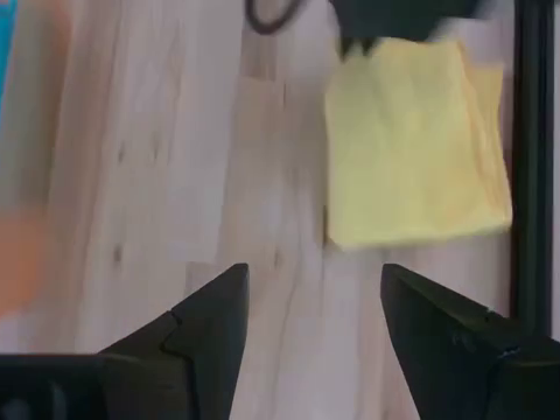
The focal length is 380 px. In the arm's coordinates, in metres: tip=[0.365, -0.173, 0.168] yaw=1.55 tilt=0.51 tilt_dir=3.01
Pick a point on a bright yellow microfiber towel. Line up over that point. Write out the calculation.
Bright yellow microfiber towel: at (420, 187)
Where the gripper would land: (279, 270)
Gap right in the picture ~ 0.094 m
Gap up in the picture ~ 0.057 m
Picture right, in the arm's axes = (cos(yaw), sin(yaw)) = (cos(1.55), sin(1.55)) = (0.021, 1.000)
Picture up, in the arm's axes = (-sin(yaw), cos(yaw)) = (-1.000, 0.021)
Move = gap right * picture right + gap up * picture up = 0.094 * (0.021, 1.000) + 0.057 * (-1.000, 0.021) = (-0.055, 0.095) m
New position = tip + move = (0.365, -0.173) + (-0.055, 0.095) = (0.310, -0.078) m
Length of the move = sqrt((-0.055)**2 + 0.095**2) = 0.110 m
Lined up already (within 0.02 m)? 0.110 >= 0.02, so no
